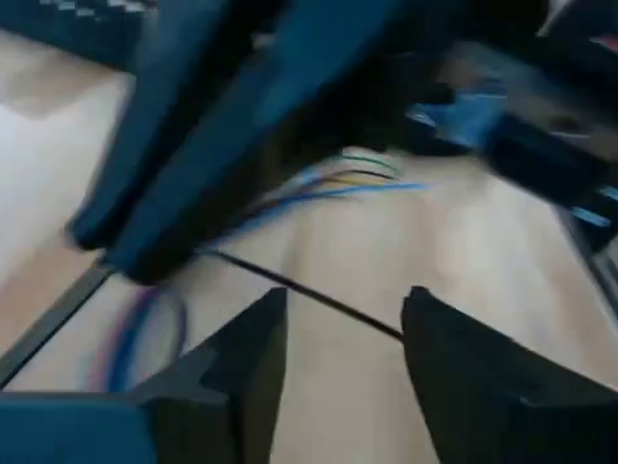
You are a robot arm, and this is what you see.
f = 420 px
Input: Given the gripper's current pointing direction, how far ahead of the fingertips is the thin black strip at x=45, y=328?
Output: Estimated 0.043 m.
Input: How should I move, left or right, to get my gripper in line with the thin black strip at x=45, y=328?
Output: The thin black strip at x=45, y=328? left.
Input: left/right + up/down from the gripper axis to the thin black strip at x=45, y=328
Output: Shift 0.111 m to the left and 0.034 m down.
